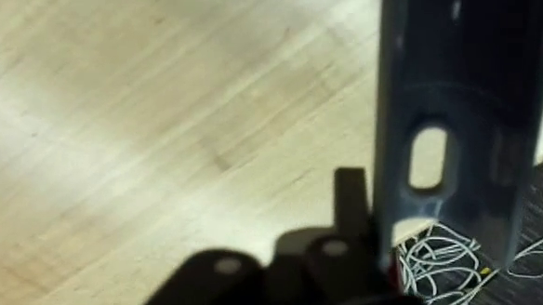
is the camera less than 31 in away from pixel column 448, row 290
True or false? false
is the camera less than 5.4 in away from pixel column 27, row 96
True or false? false
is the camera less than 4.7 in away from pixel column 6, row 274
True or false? false
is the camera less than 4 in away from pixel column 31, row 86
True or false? false
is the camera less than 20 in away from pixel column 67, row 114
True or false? true
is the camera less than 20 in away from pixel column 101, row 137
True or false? true
